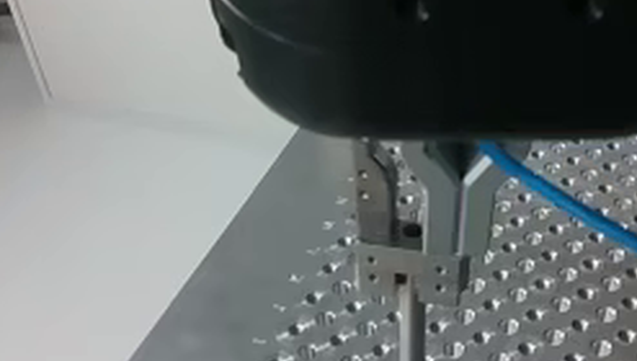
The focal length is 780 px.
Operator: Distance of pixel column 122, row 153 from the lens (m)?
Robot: 1.64
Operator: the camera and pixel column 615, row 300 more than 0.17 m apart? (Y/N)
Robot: Y
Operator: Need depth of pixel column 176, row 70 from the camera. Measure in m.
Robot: 1.58
